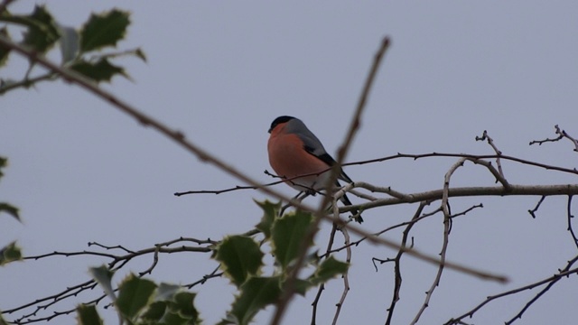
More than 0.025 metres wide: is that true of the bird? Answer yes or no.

Yes.

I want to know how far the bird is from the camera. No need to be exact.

1.4 metres.

